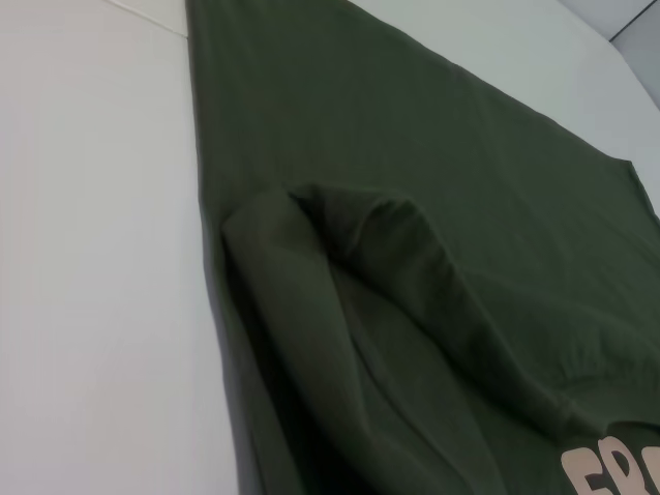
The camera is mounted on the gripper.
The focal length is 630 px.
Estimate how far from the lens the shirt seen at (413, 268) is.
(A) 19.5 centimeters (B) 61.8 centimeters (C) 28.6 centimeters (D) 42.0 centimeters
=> C
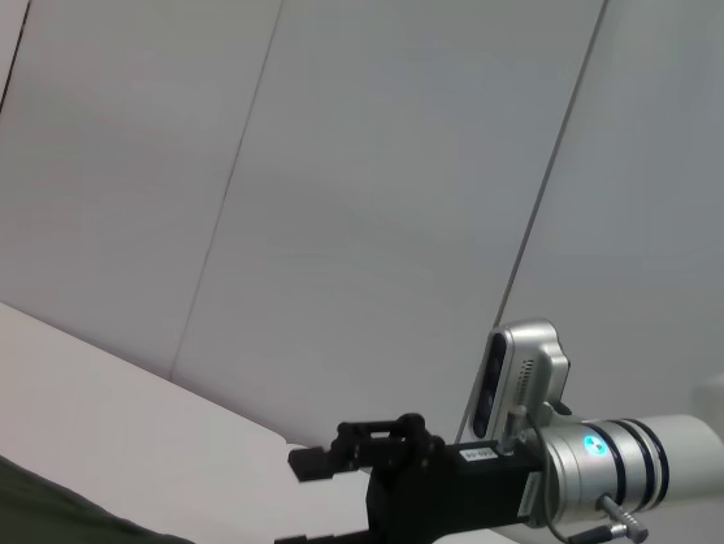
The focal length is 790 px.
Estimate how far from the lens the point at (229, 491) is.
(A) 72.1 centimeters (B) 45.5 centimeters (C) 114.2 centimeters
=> A
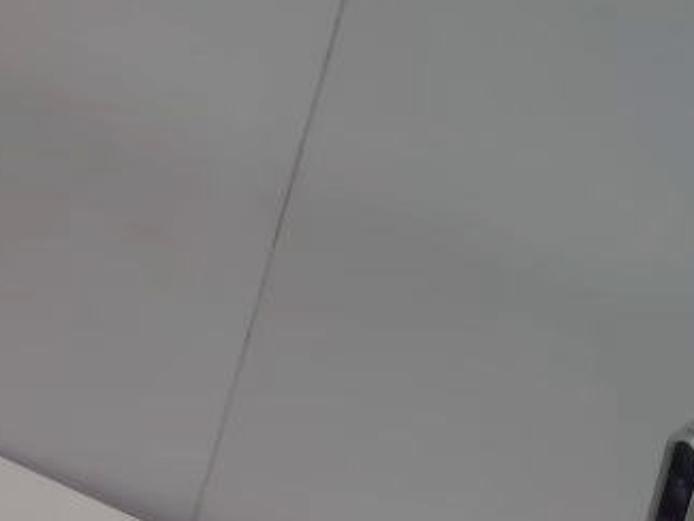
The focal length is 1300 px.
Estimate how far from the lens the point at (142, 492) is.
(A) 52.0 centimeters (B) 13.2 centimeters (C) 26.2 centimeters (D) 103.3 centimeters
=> D
